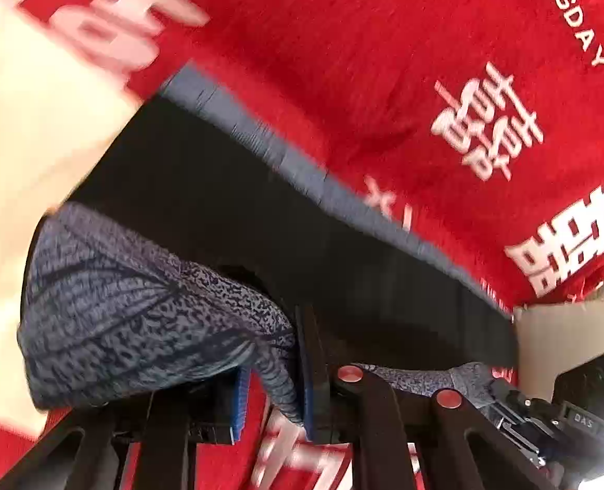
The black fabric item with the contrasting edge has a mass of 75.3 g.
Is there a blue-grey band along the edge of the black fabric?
Yes

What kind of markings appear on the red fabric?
White characters and lettering

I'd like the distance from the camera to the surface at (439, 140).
16 inches

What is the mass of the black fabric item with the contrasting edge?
The mass of the black fabric item is 75.3 g.

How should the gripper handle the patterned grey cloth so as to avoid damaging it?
Grip it gently and avoid snagging

